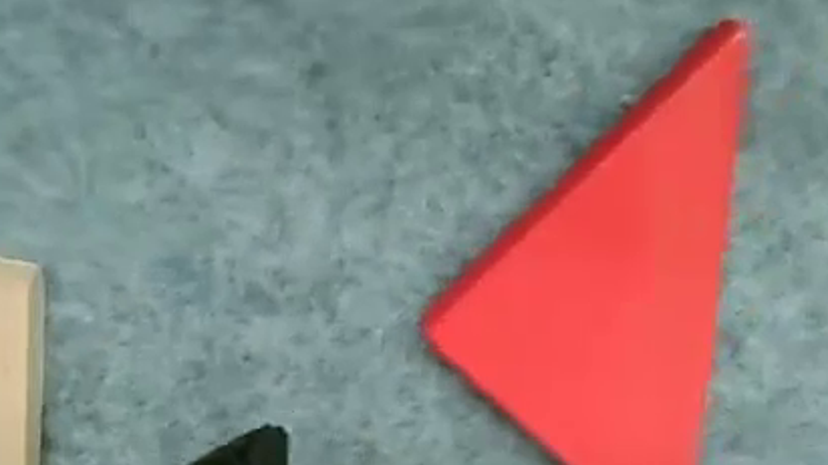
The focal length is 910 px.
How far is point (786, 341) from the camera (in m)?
0.160
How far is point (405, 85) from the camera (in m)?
0.147
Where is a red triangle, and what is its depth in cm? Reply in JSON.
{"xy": [581, 323], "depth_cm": 15.3}
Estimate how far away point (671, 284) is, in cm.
15.2
